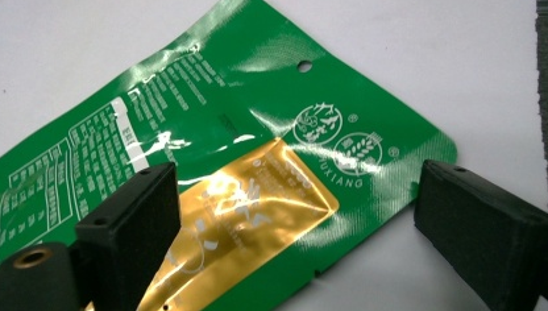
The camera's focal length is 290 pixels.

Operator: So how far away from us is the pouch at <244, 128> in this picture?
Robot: 136 mm
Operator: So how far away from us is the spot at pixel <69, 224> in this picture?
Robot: 116 mm
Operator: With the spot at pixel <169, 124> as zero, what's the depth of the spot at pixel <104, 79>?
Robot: 53 mm
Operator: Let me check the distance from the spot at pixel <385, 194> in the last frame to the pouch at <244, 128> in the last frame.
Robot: 68 mm
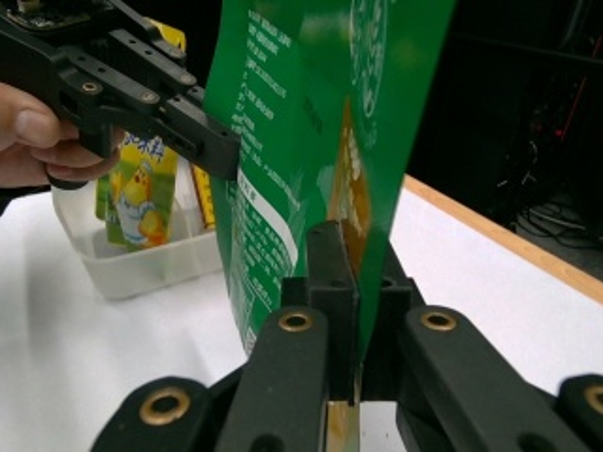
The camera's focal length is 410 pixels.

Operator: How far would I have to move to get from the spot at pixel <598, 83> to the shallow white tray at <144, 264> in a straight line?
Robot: 1956 mm
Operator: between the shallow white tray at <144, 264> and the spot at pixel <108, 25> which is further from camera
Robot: The shallow white tray at <144, 264>
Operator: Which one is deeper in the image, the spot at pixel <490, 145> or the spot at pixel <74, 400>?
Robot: The spot at pixel <490, 145>
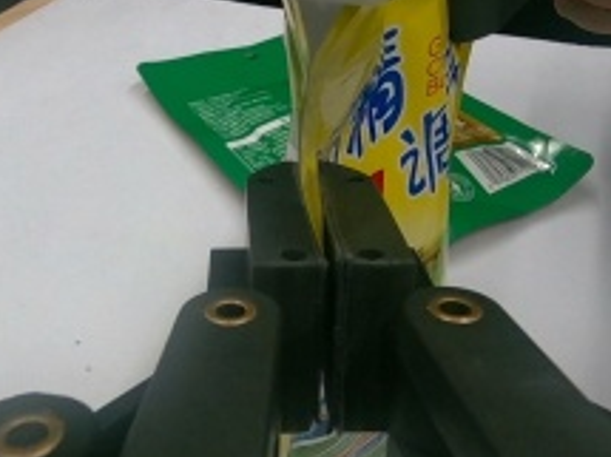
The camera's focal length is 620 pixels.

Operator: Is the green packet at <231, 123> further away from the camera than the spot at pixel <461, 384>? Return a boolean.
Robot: True
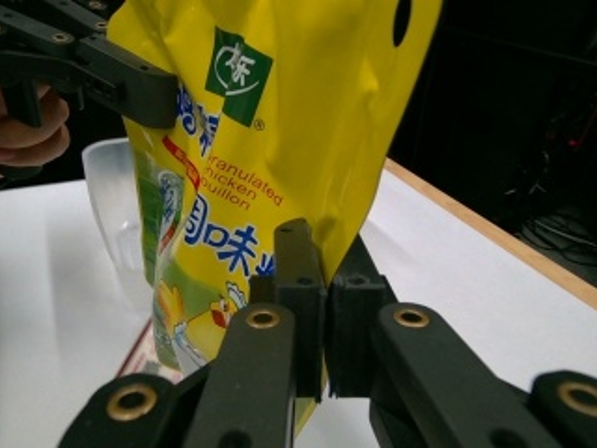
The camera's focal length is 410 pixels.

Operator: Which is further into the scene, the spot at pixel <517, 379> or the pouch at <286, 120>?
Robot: The spot at pixel <517, 379>
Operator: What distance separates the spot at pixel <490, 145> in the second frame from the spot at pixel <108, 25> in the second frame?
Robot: 1553 mm
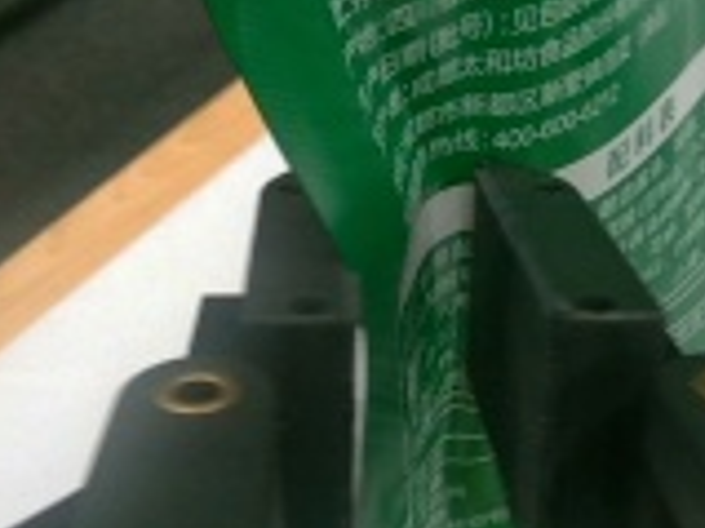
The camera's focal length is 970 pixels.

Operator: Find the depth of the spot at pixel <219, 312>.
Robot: 91 mm
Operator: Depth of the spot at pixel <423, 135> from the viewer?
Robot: 102 mm
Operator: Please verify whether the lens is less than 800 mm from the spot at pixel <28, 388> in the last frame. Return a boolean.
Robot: True
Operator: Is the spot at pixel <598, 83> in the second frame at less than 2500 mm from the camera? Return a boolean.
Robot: True
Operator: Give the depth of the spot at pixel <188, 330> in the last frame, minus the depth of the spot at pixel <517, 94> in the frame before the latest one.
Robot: -991 mm
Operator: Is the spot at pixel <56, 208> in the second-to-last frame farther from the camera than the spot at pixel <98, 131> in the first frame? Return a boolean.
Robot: True
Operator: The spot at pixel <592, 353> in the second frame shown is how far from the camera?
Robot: 315 mm
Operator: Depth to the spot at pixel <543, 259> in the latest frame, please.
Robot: 91 mm
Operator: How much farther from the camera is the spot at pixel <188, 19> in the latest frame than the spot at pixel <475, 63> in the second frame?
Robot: 411 mm
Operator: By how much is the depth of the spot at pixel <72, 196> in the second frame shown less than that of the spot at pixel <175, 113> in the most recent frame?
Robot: 1222 mm
